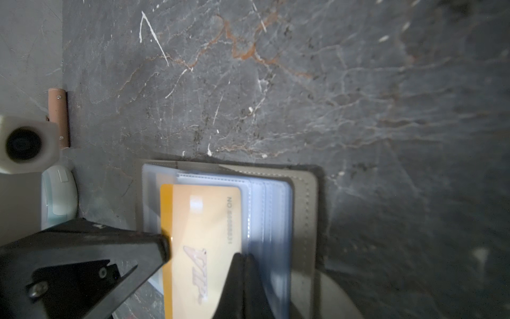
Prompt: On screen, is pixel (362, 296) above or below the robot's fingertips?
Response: Below

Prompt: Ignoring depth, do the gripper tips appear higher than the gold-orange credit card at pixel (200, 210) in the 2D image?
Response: No

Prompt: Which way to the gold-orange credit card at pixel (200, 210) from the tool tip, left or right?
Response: Left

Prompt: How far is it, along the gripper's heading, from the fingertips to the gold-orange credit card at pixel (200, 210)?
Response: Around 19 mm

